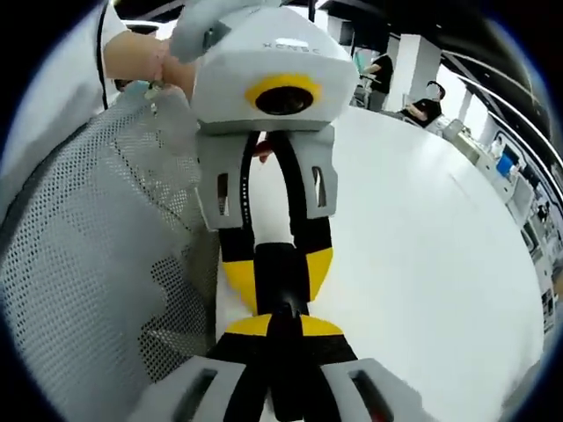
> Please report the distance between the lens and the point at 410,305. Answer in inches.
Maybe 5.8in.
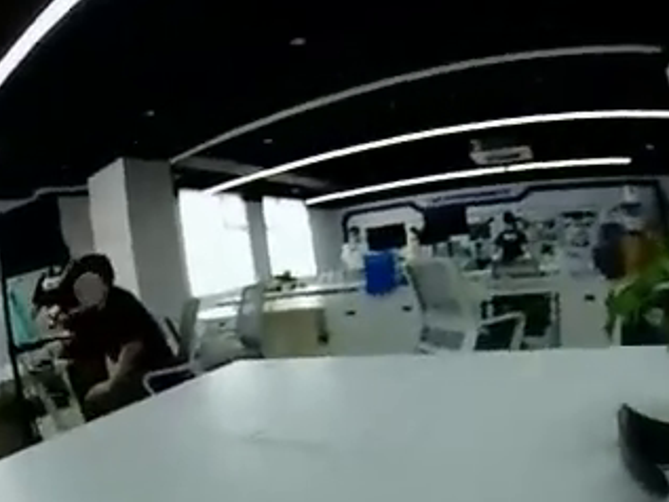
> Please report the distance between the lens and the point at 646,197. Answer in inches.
Maybe 179.0in.
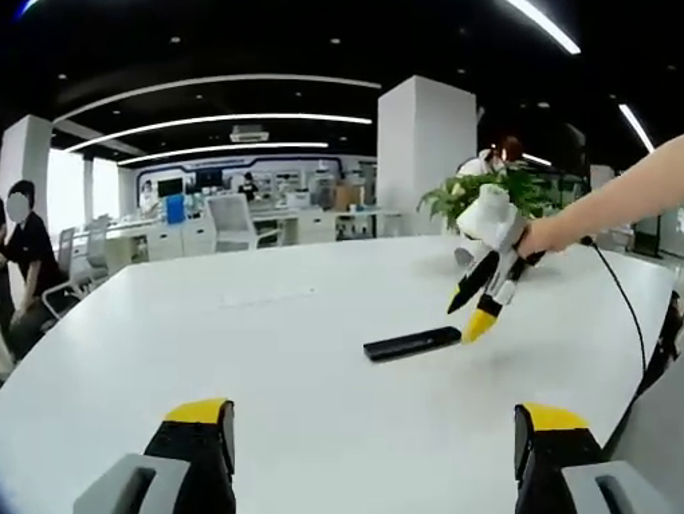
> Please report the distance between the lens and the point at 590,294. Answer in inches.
Maybe 19.8in.
